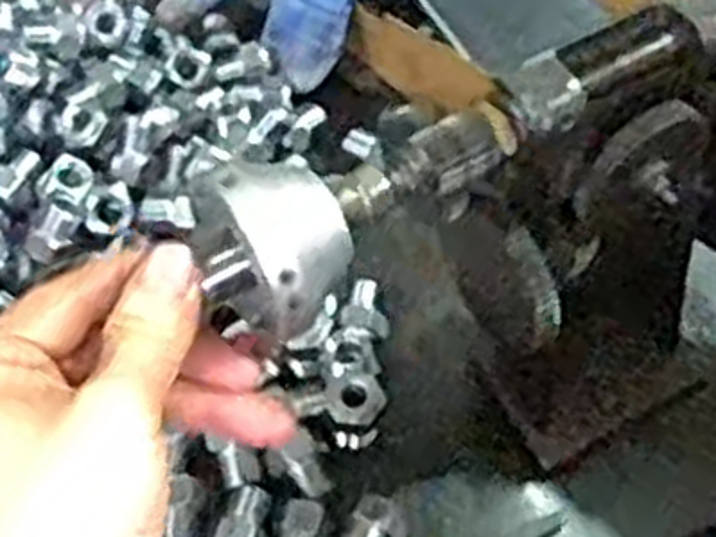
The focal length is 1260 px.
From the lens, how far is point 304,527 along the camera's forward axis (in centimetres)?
46.1

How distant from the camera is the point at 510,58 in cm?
59.5

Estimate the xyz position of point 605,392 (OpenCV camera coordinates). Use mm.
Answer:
(98, 49, 509)

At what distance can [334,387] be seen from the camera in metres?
0.488

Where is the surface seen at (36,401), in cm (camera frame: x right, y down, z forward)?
(-8.0, 3.3, 31.1)

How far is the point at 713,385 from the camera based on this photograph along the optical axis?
51.5 cm

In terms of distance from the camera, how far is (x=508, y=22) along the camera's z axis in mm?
601

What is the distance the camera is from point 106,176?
55.2 centimetres

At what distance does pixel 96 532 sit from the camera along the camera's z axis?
0.961ft

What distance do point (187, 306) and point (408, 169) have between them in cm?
8.3

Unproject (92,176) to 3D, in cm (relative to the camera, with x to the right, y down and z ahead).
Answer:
(-11.7, -4.0, 54.5)

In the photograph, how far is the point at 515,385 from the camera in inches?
19.95

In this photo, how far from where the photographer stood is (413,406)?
50.1 cm
